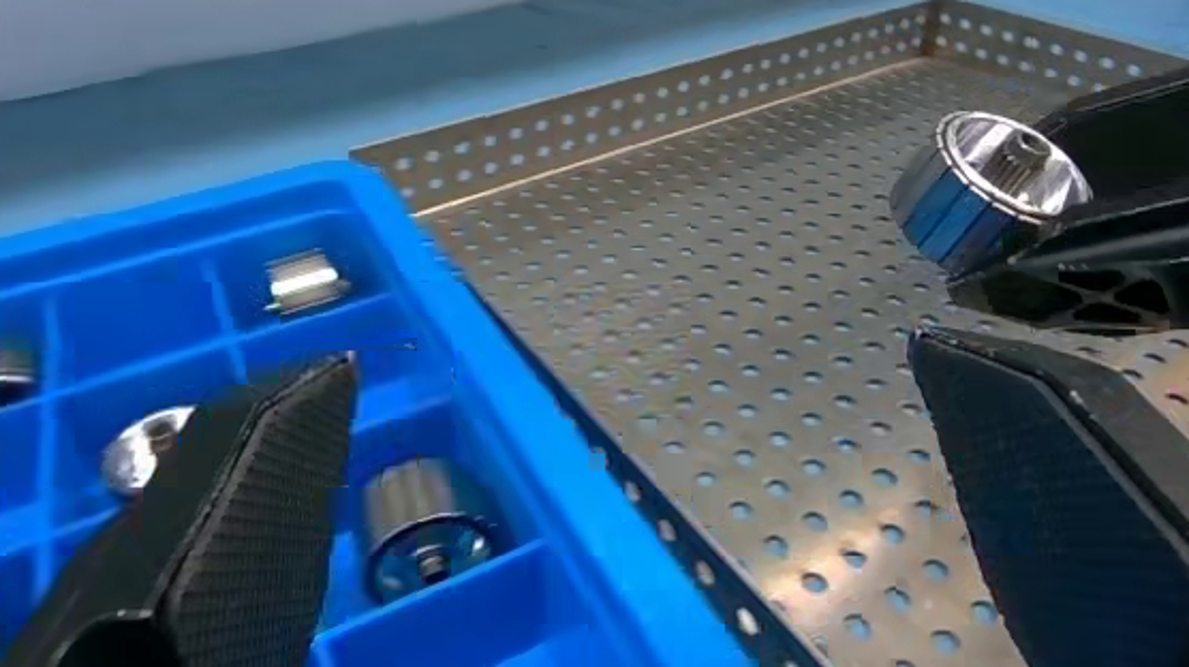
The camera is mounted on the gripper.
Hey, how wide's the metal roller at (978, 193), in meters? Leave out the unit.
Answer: 0.033
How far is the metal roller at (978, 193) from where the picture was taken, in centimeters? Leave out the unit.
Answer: 16.0
